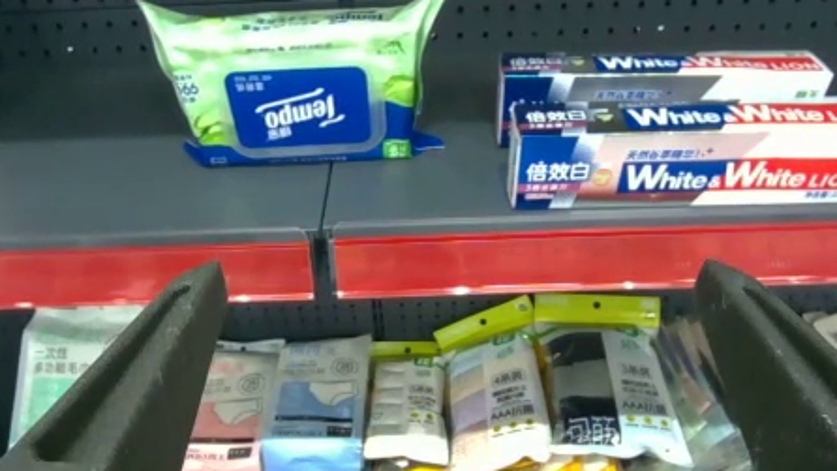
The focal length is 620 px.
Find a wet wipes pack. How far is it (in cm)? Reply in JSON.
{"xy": [295, 79], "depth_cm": 40.2}
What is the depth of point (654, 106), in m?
0.372
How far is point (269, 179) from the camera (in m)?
0.441
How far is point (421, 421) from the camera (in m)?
0.728
